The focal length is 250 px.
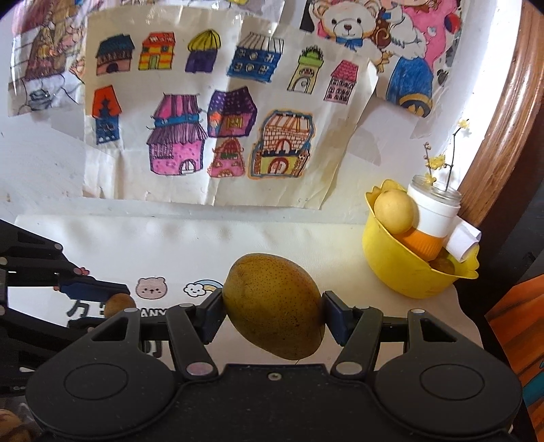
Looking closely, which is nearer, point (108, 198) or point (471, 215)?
point (108, 198)

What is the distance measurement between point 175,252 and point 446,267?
0.41m

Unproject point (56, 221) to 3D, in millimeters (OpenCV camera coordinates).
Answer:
(-345, -20, 294)

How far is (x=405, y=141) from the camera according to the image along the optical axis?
366mm

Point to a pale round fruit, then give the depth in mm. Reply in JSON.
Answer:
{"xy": [396, 211], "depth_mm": 290}

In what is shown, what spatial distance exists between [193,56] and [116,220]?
0.846 feet

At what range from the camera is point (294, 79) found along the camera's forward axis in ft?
0.89

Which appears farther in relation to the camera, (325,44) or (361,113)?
(361,113)

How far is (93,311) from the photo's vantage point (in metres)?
0.23

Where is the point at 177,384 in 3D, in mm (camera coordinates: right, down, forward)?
(-23, 36, 50)

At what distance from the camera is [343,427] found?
0.04m

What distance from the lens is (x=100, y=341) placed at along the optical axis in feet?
0.19

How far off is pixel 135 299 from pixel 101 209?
0.17 m

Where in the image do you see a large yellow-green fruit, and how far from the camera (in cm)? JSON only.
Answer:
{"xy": [273, 306], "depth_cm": 11.2}

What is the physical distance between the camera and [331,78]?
0.910 feet

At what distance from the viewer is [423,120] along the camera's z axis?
34.0 centimetres

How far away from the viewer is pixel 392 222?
0.30m

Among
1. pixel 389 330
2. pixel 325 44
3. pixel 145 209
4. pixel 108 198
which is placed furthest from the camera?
pixel 145 209

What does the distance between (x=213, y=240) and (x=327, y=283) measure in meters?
0.17

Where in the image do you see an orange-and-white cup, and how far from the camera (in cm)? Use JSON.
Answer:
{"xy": [428, 231], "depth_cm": 30.3}
